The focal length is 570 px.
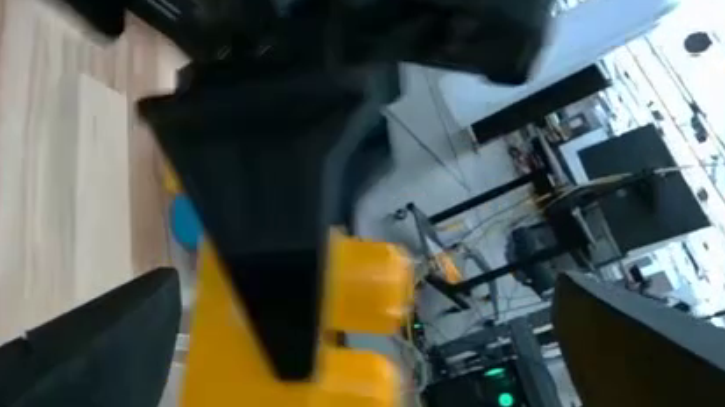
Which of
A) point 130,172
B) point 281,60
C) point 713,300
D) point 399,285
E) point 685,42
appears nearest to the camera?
point 281,60

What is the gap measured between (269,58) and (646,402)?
10.0cm

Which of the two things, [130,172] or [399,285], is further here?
[130,172]

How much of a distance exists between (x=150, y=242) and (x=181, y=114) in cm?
29.4

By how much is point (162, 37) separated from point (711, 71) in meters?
5.07

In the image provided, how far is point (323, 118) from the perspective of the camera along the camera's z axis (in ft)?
0.45

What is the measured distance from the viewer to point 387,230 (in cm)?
347.7

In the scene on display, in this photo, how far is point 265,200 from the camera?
5.54 inches

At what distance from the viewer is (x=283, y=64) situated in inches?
5.17

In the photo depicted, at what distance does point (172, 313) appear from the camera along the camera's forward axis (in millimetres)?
101

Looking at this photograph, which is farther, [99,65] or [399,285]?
[99,65]

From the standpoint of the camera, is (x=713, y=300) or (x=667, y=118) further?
(x=667, y=118)

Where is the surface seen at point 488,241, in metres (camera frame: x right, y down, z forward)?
(0.821, 0.247, 3.845)

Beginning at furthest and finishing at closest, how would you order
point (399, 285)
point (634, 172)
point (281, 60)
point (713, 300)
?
point (713, 300)
point (634, 172)
point (399, 285)
point (281, 60)

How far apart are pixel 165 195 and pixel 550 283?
339.5 cm

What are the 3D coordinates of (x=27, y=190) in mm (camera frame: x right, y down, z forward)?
(-201, -8, 325)

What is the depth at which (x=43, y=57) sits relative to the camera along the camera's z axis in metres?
0.38

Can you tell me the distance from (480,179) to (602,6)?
1742 millimetres

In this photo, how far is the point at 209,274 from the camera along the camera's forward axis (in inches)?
5.80

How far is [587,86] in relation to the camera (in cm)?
504.9

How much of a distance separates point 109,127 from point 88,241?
4.06 inches

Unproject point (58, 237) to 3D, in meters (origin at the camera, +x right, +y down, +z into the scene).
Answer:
(-0.185, 0.021, 0.332)

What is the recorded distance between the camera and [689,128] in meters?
4.64
